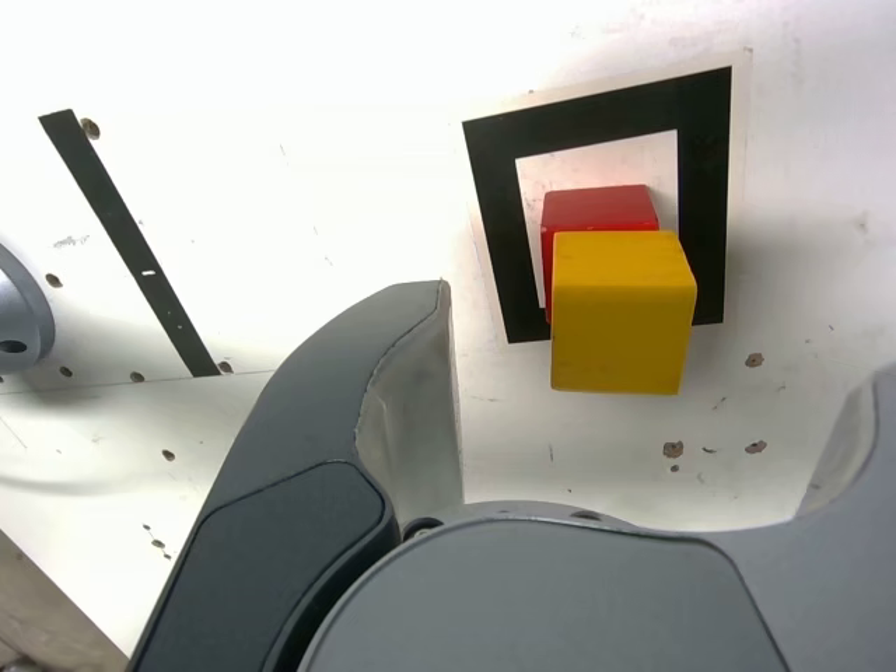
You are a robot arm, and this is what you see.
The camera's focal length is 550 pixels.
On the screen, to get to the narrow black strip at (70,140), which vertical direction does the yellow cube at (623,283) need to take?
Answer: up
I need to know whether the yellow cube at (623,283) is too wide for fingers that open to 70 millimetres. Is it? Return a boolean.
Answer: false
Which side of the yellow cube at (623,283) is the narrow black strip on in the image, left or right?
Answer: left
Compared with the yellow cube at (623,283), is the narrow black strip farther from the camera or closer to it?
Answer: farther
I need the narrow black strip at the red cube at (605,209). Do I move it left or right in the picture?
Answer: right
